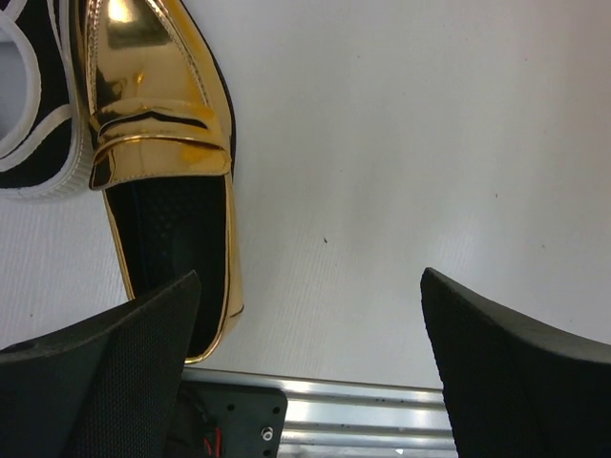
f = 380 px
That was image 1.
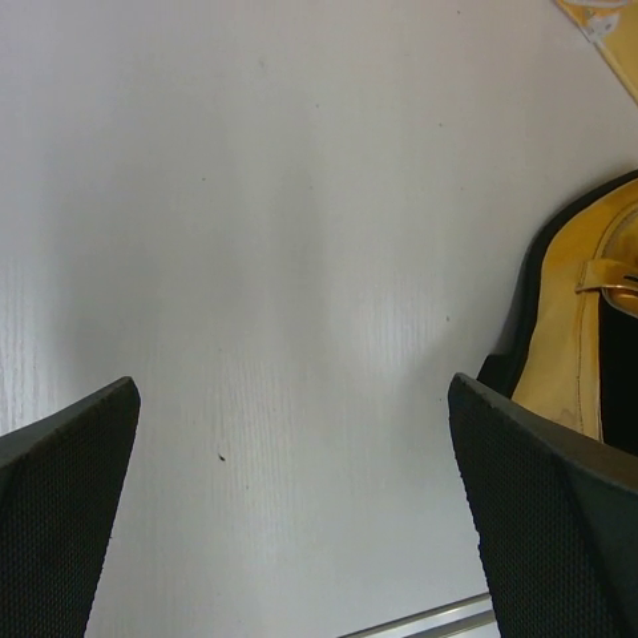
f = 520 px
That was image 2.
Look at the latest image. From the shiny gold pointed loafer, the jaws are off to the left as seen in the photo.
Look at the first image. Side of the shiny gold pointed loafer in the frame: left.
